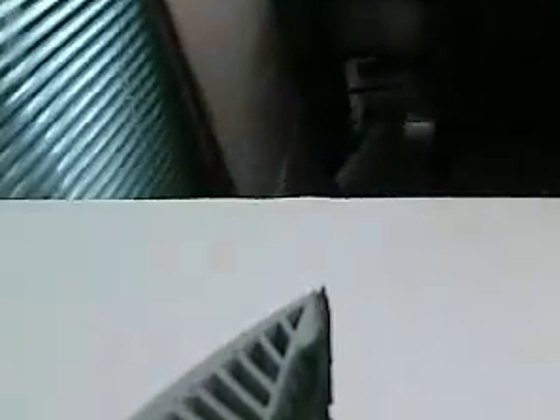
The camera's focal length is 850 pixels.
(1) For the surface at (521, 413) and the surface at (80, 243), which is farther from the camera?
Solution: The surface at (80, 243).
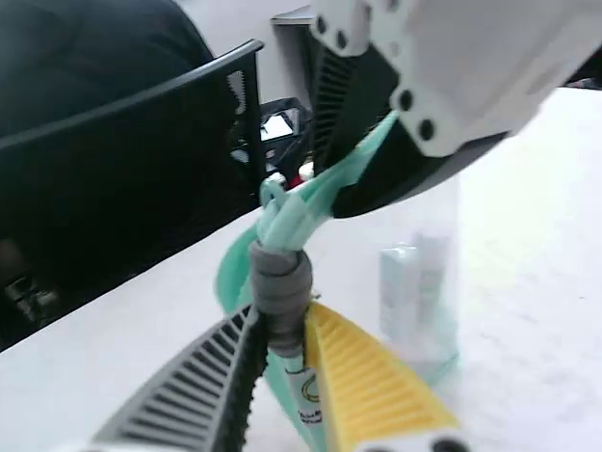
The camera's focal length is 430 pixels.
(2) For the surface at (355, 364) and the surface at (508, 297), which is farther from the camera?
Solution: The surface at (508, 297).
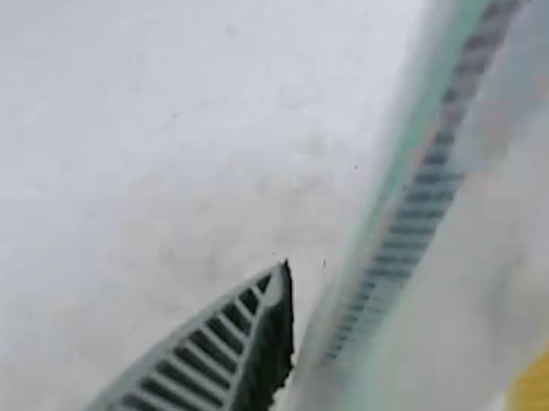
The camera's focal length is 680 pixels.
(3) For the surface at (161, 151) and the surface at (185, 296), which is farther from the camera?
Solution: The surface at (161, 151).
